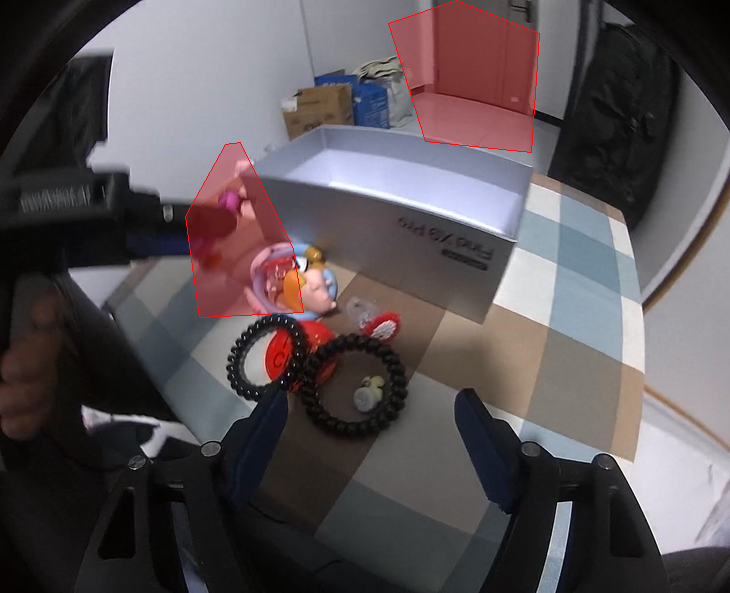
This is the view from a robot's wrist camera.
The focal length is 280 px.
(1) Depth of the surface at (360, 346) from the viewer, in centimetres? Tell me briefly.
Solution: Its depth is about 13.4 cm.
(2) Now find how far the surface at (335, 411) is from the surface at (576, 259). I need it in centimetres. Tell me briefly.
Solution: Straight line: 20.8 cm.
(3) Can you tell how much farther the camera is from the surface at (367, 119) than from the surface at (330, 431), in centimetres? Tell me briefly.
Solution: 96.9 cm, approximately.
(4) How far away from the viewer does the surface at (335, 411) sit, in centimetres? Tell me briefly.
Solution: Close to 13.4 cm.
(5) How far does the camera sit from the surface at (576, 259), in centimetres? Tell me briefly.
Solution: Approximately 17.9 cm.
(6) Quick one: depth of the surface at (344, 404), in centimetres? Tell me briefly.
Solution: 13.5 cm.
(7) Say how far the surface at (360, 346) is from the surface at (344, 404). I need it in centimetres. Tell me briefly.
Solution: roughly 3.0 cm
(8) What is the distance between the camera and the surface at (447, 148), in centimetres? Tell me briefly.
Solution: About 17.2 cm from the camera.
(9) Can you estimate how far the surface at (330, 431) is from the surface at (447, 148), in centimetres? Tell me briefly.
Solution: 19.6 cm
